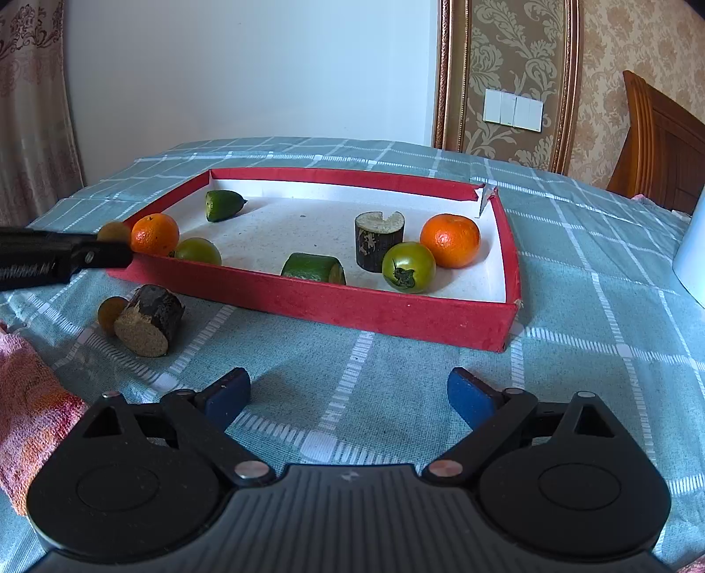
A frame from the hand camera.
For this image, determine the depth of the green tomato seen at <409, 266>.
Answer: 19.6 cm
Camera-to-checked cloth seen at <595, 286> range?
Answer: 22.7 cm
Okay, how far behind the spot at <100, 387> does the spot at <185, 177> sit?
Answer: 31.0 cm
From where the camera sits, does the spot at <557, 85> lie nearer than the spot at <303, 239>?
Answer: nope
